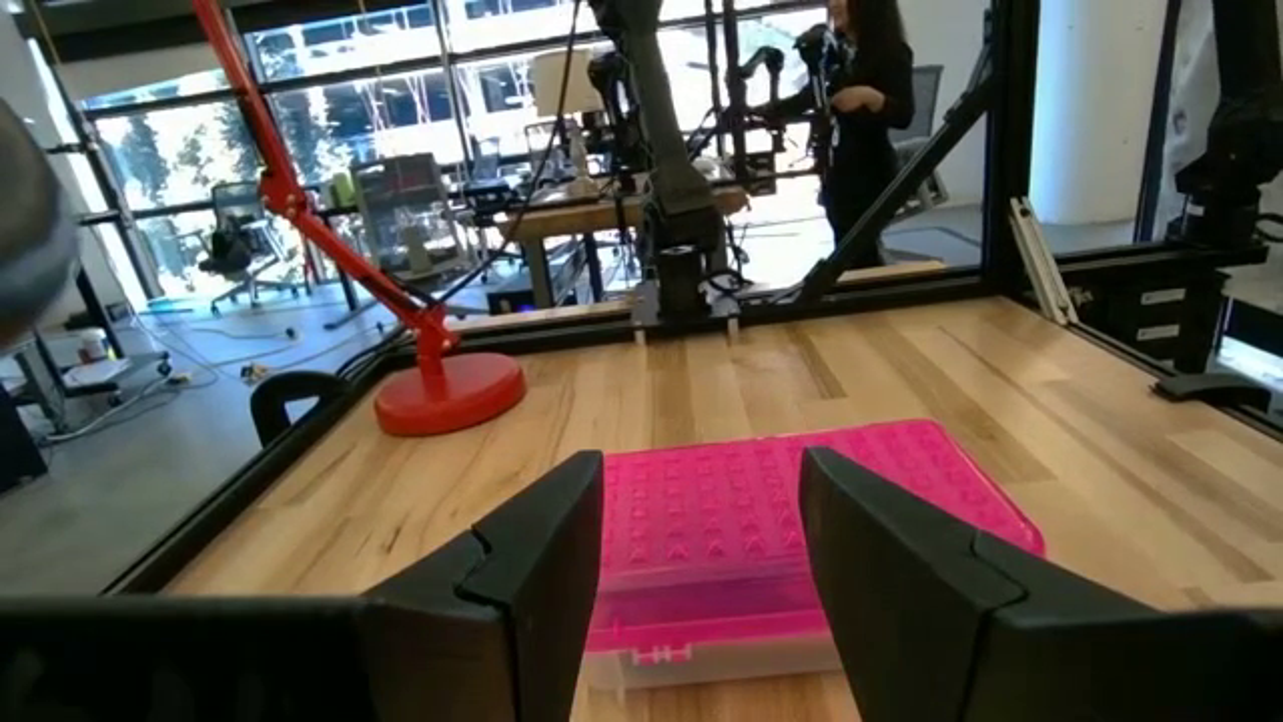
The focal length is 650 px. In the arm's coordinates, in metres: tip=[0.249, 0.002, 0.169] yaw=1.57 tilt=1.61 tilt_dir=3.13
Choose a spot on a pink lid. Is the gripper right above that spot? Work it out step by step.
Pink lid: at (706, 570)
Going straight down, the gripper lands: below the picture
Error right in the picture ≈ 0.000 m
Error up in the picture ≈ 0.135 m
Picture right, in the arm's axes = (cos(yaw), sin(yaw)) = (cos(1.57), sin(1.57)) = (0.001, 1.000)
Picture up, in the arm's axes = (-sin(yaw), cos(yaw)) = (-1.000, 0.001)
Move = error right × picture right + error up × picture up = 0.000 × (0.001, 1.000) + 0.135 × (-1.000, 0.001) = (-0.135, 0.000) m
Goal = tip + move = (0.249, 0.002) + (-0.135, 0.000) = (0.114, 0.002) m
Distance to move = √((-0.135)² + 0.000²) = 0.135 m
Lined up (within 0.02 m)? 0.135 ≥ 0.02, so no
